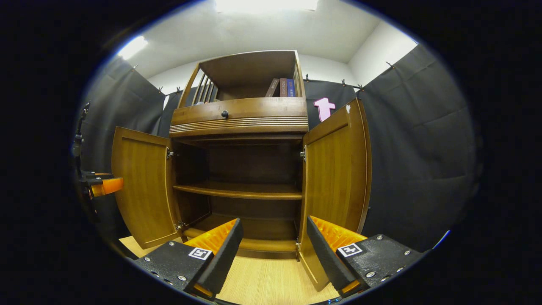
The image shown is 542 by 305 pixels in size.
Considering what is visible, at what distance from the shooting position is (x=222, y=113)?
440 mm

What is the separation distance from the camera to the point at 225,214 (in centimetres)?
82.5

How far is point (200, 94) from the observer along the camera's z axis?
72.8 cm

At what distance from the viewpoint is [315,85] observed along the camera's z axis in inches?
43.78

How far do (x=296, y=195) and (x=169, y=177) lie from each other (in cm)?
53.4

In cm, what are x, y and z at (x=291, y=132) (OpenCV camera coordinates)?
(6.4, -8.9, 44.8)

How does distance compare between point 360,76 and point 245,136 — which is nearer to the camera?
point 245,136

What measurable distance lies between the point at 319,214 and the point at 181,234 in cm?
64.7

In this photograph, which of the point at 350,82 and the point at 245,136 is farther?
the point at 350,82

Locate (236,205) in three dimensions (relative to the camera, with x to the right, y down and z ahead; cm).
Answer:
(-23.9, 37.8, 83.5)

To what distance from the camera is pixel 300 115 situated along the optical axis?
17.57 inches

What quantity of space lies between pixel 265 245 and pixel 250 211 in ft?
1.244

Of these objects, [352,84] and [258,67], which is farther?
[352,84]

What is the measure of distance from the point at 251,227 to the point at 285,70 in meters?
1.094

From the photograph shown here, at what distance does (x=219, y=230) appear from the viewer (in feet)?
0.355

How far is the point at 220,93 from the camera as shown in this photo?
2.969ft

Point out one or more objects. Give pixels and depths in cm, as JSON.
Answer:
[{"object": "cabinet", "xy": [239, 118], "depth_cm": 45.4}]

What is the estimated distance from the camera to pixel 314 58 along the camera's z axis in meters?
1.836
